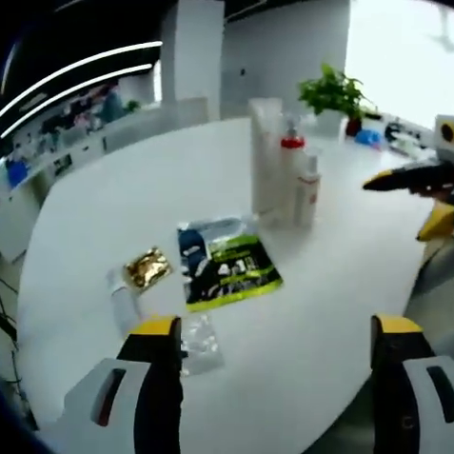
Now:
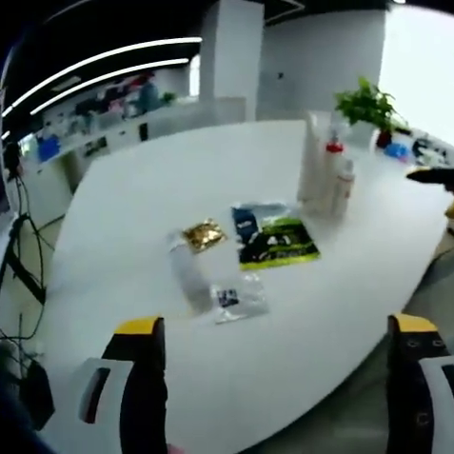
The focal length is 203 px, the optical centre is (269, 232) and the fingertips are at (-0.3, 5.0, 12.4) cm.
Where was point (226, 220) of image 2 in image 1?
[171, 246]
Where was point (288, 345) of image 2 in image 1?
[250, 402]
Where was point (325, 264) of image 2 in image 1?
[289, 292]
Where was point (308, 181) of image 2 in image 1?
[263, 189]
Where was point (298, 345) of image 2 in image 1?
[262, 401]
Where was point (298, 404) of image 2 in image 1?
out of view
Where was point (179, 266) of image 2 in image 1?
[120, 314]
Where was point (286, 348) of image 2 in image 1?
[249, 406]
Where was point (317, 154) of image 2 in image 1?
[269, 152]
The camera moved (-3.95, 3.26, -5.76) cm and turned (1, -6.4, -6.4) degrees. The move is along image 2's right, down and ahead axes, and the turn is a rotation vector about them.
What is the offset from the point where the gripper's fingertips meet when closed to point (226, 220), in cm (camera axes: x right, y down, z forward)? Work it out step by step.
Match in image 1: (171, 246)
Lens distortion: too large to triangulate
Estimated depth ≈ 34.8 cm
Right of the camera = (x - centre x) × depth / focal length = (226 - 269) × 34.8 / 203 = -7.4 cm
Down from the camera = (y - centre y) × depth / focal length = (220 - 232) × 34.8 / 203 = -2.1 cm
Offset = (right, down, depth) - fingertips = (-7.4, -2.1, 34.8) - (-0.3, 5.0, 12.4) = (-7.1, -7.1, 22.4) cm
Would closing now pinch that exact spot? no
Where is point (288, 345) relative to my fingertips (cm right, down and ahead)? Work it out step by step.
Match in image 1: (250, 402)
Lens distortion: too large to triangulate
Estimated depth ≈ 19.1 cm
Right of the camera ≈ 2.1 cm
Down from the camera ≈ 12.0 cm
Offset = (right, down, depth) - fingertips = (2.1, 12.0, 19.1) - (-0.3, 5.0, 12.4) = (2.4, 7.0, 6.7) cm
Would closing now pinch that exact spot? no
